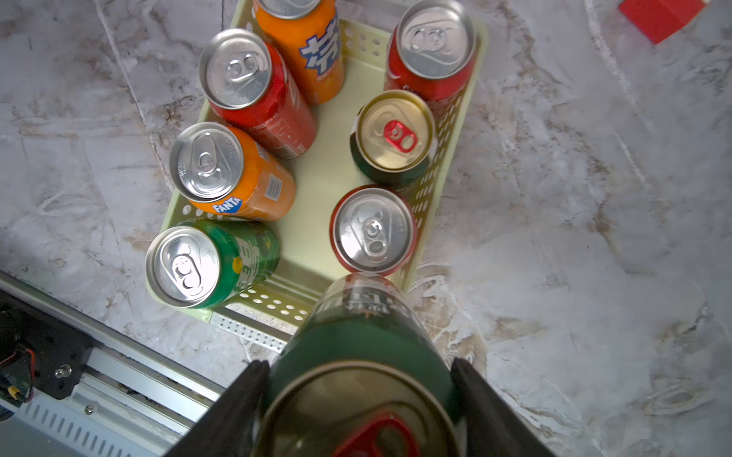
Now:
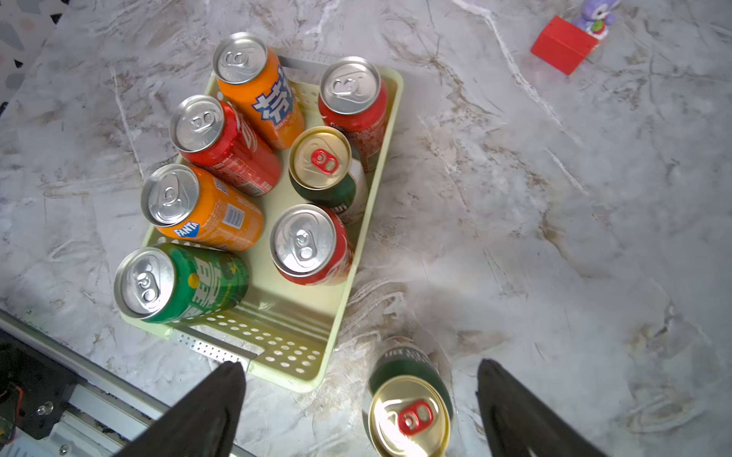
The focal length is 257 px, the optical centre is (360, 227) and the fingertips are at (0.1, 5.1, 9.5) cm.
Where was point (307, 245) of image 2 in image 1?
[378, 237]
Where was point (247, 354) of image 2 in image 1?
[280, 334]
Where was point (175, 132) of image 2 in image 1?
[205, 78]
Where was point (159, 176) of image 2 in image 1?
[189, 136]
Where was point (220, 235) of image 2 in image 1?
[259, 209]
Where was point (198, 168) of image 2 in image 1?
[236, 128]
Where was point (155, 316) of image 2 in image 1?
[198, 305]
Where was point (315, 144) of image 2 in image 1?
[389, 113]
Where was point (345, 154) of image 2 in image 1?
[426, 131]
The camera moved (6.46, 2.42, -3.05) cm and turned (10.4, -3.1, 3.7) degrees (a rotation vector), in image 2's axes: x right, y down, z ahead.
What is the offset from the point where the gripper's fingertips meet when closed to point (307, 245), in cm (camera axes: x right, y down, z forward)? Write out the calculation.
Match in image 1: (378, 237)
Lens distortion: small
Corrected for the turn = (378, 237) rotated by (-10.4, 3.1, -3.7) degrees = (395, 283)
Disparity in x = 395 − 307 = 88 px
Pixels from centre = 395 − 360 = 35 px
Depth = (focal length × move right − pixels from centre × move ahead) ÷ disparity = (257 × 6.46 − 35 × (-3.05)) ÷ 88 = (1660.22 − (-106.75)) ÷ 88 = 1766.97 ÷ 88 = 20.1 cm
Right of the camera = (x − centre x) × depth ÷ focal length = (307 − 360) × 20.1 ÷ 257 = -4.1 cm
Down from the camera = (y − centre y) × depth ÷ focal length = (245 − 227) × 20.1 ÷ 257 = 1.4 cm
From the fingertips = (right, down, depth) − fingertips = (-4.1, 1.4, 20.1) − (0.1, 5.1, 9.5) = (-4.2, -3.7, 10.6) cm
Between the fingers? no
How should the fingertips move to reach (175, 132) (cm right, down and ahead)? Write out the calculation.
Match in image 1: (205, 78)
Lens distortion: small
Corrected for the turn = (205, 78) rotated by (-10.4, 3.1, -3.7) degrees = (227, 147)
Disparity in x = 227 − 175 = 52 px
Pixels from centre = 227 − 360 = -133 px
Depth = (focal length × move right − pixels from centre × move ahead) ÷ disparity = (257 × 6.46 − (-133) × (-3.05)) ÷ 52 = (1660.22 − 405.65) ÷ 52 = 1254.57 ÷ 52 = 24.1 cm
Right of the camera ≈ -17.4 cm
Down from the camera ≈ -8.3 cm
From the fingertips = (right, down, depth) − fingertips = (-17.4, -8.3, 24.1) − (0.1, 5.1, 9.5) = (-17.5, -13.4, 14.6) cm
Between the fingers? no
